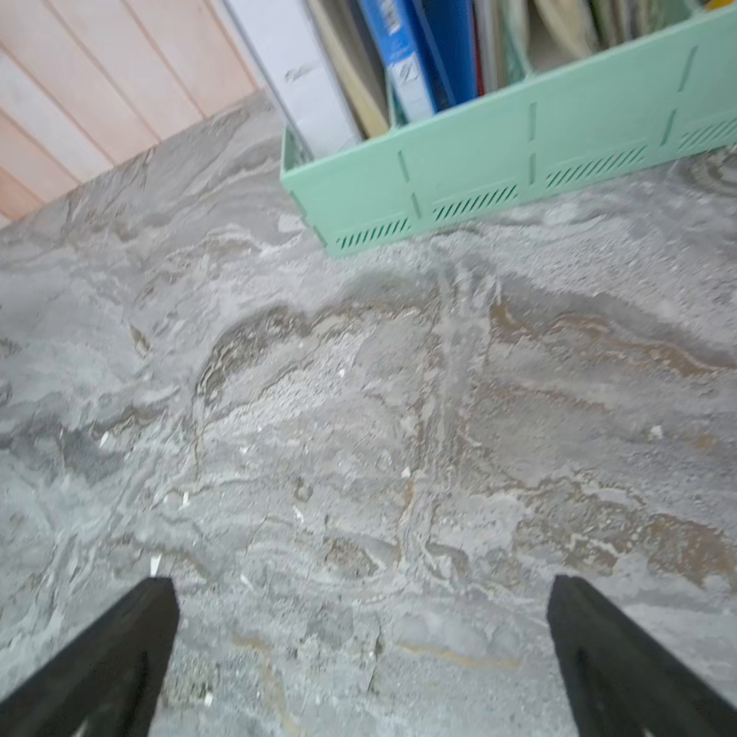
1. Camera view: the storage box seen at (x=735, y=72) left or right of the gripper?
right
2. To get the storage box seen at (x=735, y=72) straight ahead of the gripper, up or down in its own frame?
up
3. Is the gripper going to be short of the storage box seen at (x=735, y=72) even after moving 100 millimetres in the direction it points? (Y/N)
Y
